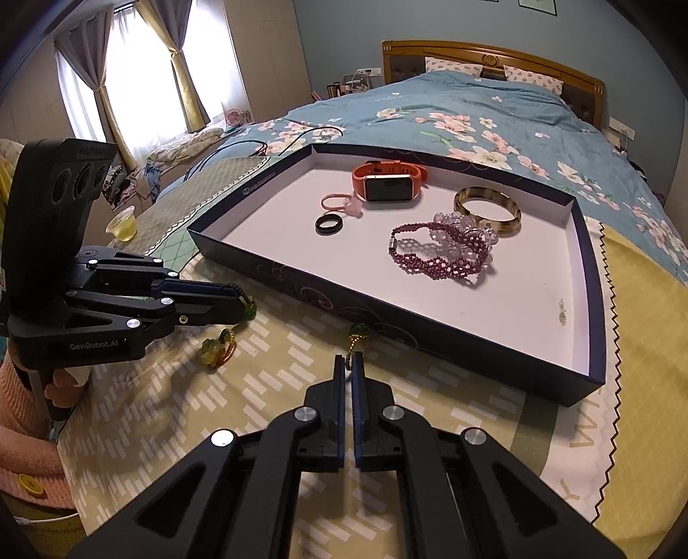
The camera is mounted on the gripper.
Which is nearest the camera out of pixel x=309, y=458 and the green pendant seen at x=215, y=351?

Pixel x=309, y=458

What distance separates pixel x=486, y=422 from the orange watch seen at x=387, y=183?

Approx. 18.8 cm

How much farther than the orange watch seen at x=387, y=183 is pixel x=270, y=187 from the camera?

Approx. 4.9 cm

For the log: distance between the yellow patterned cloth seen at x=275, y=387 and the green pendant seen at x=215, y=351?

Approx. 4.4 cm

